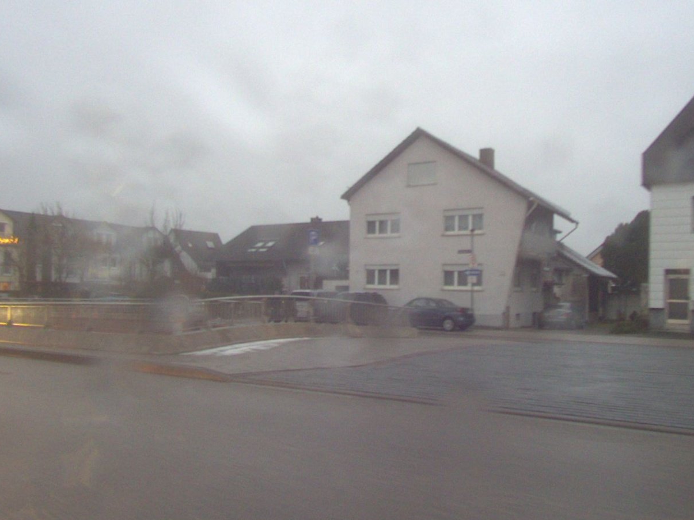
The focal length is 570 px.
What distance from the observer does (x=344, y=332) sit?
53.1 feet

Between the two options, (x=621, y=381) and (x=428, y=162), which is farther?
(x=428, y=162)

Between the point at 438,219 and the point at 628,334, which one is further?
the point at 438,219

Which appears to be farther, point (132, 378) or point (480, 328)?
point (480, 328)

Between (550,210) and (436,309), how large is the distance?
32.0 ft

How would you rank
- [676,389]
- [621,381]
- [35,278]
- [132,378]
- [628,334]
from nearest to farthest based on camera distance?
1. [676,389]
2. [621,381]
3. [132,378]
4. [628,334]
5. [35,278]

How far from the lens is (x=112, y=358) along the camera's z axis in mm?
11557

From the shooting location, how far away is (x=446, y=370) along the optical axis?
901cm

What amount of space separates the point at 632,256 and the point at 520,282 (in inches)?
1011

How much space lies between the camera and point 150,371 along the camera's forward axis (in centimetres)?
1037

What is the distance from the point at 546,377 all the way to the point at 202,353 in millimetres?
7030

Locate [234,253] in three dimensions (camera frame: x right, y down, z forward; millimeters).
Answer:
(-10204, -591, 53181)

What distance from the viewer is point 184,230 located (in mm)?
30543

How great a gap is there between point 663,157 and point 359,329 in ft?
54.5

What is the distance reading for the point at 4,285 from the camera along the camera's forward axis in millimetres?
55425

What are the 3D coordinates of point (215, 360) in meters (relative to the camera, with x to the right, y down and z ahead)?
(-2.43, 1.84, 10.74)

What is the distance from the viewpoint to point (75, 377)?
32.7 ft

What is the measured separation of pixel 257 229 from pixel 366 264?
90.6ft

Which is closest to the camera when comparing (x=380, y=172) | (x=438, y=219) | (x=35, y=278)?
(x=438, y=219)

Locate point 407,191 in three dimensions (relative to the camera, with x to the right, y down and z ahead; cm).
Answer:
(330, -360, 3101)

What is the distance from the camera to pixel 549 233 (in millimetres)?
35623

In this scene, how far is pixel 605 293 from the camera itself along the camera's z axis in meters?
46.6

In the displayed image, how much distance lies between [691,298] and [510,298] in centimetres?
782
